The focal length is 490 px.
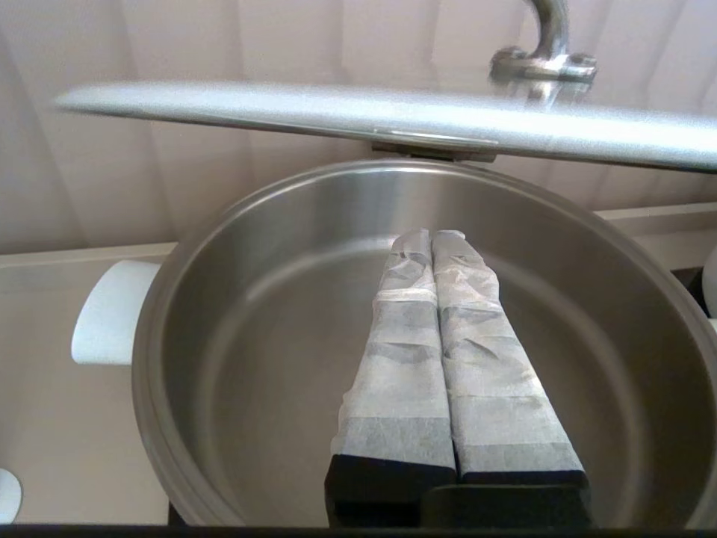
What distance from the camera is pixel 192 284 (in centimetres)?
29.8

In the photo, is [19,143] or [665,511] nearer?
[665,511]

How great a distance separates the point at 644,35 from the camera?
0.411m

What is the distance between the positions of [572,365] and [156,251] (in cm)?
34.9

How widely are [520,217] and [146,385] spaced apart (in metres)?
0.290

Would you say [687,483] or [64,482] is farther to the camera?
[64,482]

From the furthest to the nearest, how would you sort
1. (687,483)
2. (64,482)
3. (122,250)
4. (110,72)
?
(122,250)
(110,72)
(64,482)
(687,483)

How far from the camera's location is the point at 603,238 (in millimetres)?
334

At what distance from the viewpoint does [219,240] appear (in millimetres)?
318

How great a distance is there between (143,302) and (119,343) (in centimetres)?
2.6

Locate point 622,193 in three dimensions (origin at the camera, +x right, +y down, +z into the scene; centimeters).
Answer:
(29.3, -8.4, 52.6)

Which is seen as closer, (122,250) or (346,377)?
(346,377)

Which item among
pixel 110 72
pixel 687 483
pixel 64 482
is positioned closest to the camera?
pixel 687 483

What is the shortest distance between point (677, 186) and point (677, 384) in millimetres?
351

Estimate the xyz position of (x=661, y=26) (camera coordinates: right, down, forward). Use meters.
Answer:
(0.261, -0.209, 0.407)

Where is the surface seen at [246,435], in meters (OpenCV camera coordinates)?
(-0.070, 0.104, 0.311)

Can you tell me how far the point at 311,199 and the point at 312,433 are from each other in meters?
0.167

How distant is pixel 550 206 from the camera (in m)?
0.366

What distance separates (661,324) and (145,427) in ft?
0.948

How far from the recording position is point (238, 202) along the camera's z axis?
0.336 meters

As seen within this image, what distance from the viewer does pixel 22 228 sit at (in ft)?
1.416

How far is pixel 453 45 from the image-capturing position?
41.4 cm

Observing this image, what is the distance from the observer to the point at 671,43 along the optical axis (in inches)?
16.41
